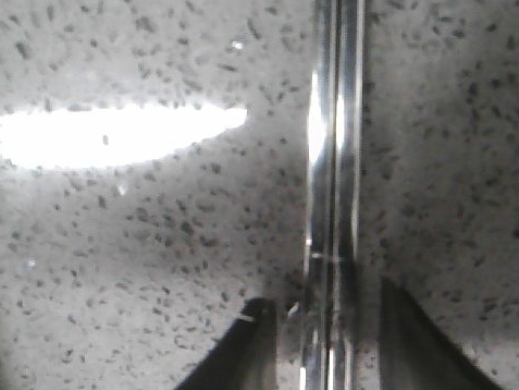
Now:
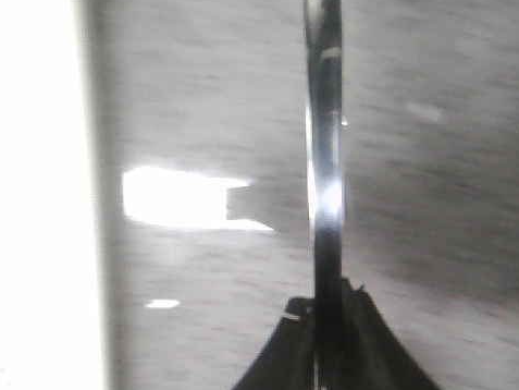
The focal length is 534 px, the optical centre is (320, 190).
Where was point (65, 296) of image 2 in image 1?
out of view
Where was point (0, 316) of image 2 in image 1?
out of view
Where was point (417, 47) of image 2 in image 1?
out of view
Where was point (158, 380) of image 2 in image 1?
[60, 365]
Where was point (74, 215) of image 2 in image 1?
out of view
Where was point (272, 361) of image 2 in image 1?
on the gripper
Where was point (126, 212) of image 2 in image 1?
out of view
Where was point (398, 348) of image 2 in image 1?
on the gripper
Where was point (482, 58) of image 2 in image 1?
out of view
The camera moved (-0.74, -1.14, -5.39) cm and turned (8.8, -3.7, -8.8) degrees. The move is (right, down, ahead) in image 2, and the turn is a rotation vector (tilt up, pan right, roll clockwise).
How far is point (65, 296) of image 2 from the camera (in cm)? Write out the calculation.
In image 1: out of view, so can't triangulate
Depth by eye ≈ 17.7 cm
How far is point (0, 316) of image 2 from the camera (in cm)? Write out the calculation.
In image 1: out of view, so can't triangulate
Depth by eye ≈ 18.1 cm
